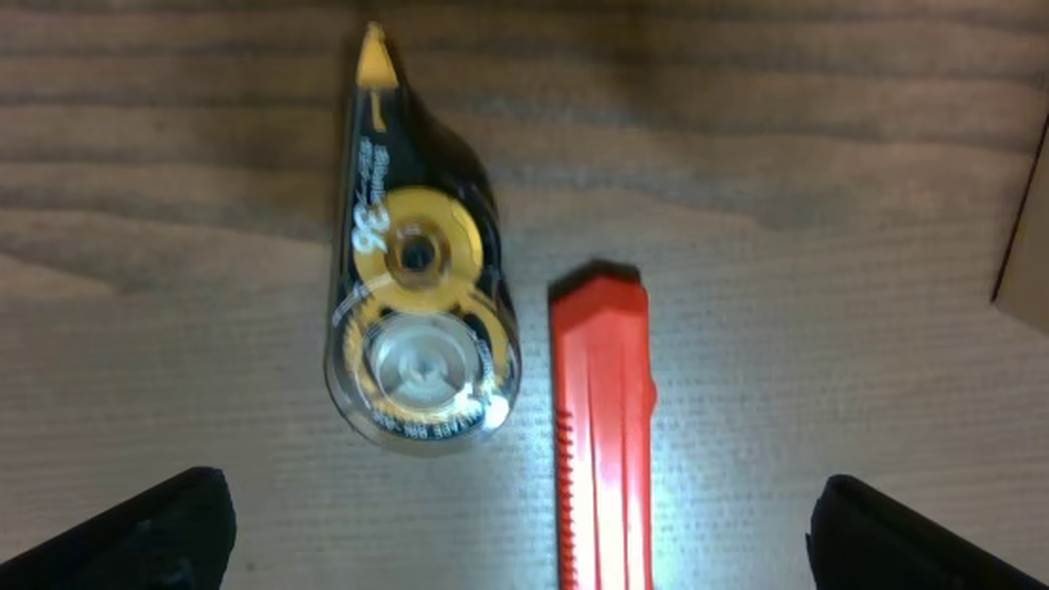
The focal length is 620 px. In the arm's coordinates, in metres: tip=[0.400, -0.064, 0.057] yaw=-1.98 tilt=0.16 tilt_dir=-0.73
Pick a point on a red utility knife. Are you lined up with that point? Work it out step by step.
Red utility knife: pixel (600, 314)
Spot straight below the gripper: (503, 355)
Gap right in the image ≈ 0.023 m
Gap up in the image ≈ 0.010 m
Image right, in the arm's axes = (cos(yaw), sin(yaw)) = (cos(-1.98), sin(-1.98)) = (-0.398, -0.917)
Image up, in the arm's axes = (-sin(yaw), cos(yaw)) = (0.917, -0.398)
Move = gap right · image right + gap up · image up = 0.023 · (-0.398, -0.917) + 0.010 · (0.917, -0.398) = (0.000, -0.025) m
Goal = tip + move = (0.400, -0.064) + (0.000, -0.025) = (0.400, -0.089) m
Distance to move = √(0.000² + (-0.025)²) = 0.025 m
Lined up (within 0.02 m)? 0.025 ≥ 0.02, so no
